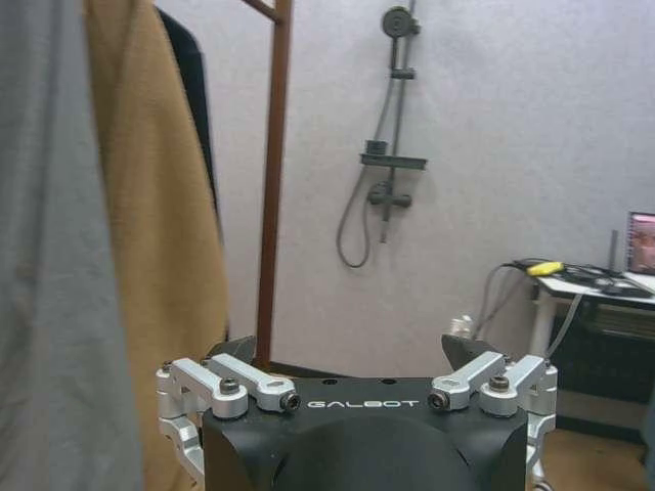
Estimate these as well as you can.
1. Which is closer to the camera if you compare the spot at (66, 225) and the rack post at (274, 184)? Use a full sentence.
Of the spot at (66, 225) and the rack post at (274, 184), the camera is closer to the spot at (66, 225).
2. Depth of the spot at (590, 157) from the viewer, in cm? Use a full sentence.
The spot at (590, 157) lies at roughly 147.7 cm from the camera.
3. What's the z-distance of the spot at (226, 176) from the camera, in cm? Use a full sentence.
The distance from the camera to the spot at (226, 176) is 182.1 cm.
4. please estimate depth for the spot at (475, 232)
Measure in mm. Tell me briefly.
The depth of the spot at (475, 232) is 1617 mm.
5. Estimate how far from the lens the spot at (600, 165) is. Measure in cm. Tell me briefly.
The depth of the spot at (600, 165) is 147.4 cm.
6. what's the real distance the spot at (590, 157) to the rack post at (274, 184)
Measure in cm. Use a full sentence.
Measured point to point, the spot at (590, 157) and the rack post at (274, 184) are 134.6 cm apart.
